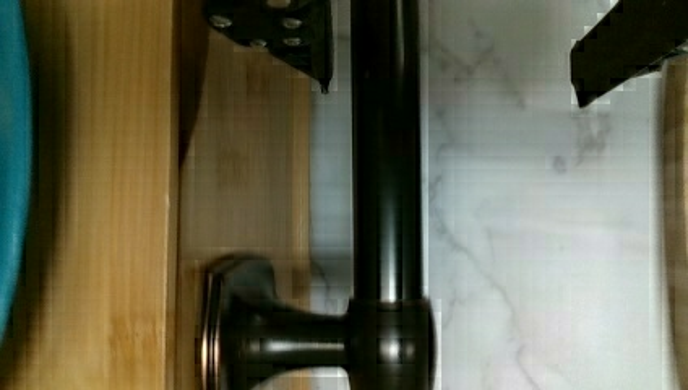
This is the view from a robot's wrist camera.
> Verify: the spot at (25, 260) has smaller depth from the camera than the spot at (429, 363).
yep
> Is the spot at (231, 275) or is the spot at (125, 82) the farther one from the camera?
the spot at (231, 275)
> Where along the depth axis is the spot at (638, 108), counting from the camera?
22.2 centimetres
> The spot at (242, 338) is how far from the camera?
14.6 centimetres
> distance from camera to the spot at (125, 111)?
12.1 centimetres
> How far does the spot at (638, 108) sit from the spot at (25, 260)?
23.6 centimetres
